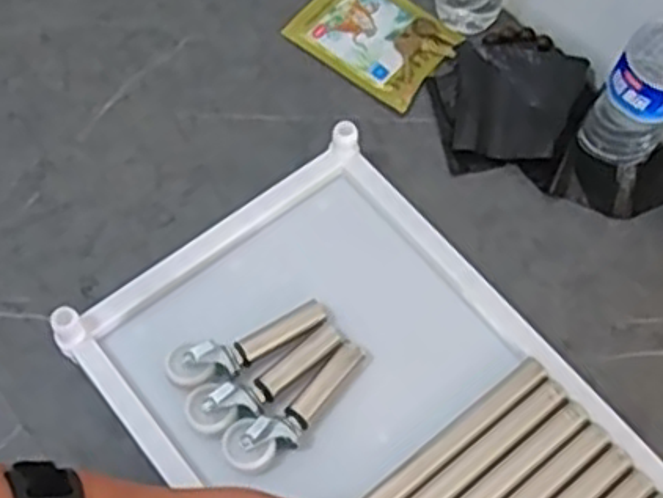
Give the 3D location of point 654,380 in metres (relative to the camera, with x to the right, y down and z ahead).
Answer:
(0.264, 0.108, 0.735)

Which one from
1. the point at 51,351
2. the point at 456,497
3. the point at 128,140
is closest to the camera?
the point at 456,497

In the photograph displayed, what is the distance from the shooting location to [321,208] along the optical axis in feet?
2.49

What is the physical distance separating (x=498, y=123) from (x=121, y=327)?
38.0cm

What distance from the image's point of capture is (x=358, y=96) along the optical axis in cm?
84.7

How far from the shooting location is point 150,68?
2.801 ft

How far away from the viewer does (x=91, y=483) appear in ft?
1.54

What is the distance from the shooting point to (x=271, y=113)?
84.6 centimetres

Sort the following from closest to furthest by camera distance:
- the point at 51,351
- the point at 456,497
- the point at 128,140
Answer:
1. the point at 456,497
2. the point at 51,351
3. the point at 128,140

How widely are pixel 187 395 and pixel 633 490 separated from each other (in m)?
0.33

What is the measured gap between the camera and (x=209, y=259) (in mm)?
731

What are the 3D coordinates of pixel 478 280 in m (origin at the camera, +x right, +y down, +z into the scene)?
(0.118, 0.025, 0.724)

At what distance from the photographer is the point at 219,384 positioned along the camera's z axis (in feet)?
2.19

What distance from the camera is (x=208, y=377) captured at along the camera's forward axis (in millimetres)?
673

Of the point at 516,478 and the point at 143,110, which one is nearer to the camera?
the point at 516,478

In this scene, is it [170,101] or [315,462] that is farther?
[170,101]

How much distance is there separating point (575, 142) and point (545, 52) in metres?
0.10

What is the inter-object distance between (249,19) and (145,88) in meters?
0.13

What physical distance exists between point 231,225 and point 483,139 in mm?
246

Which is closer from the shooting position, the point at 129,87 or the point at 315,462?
the point at 315,462

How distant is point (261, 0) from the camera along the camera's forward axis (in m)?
0.90

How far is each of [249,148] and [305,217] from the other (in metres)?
0.11

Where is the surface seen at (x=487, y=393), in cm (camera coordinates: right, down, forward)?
(11.8, 10.9, 68.0)
